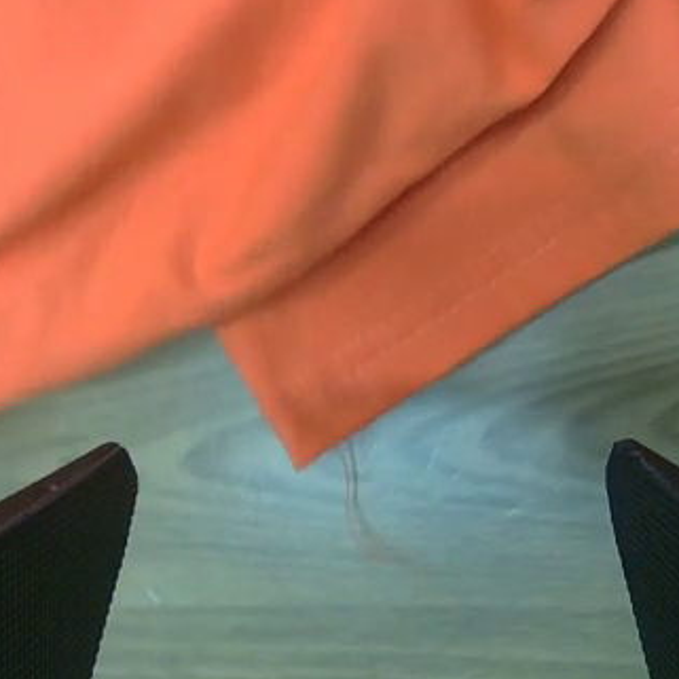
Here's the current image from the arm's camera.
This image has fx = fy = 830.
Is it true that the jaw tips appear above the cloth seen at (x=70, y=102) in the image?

No.

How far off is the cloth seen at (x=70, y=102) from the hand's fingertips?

Distance is 111 mm.

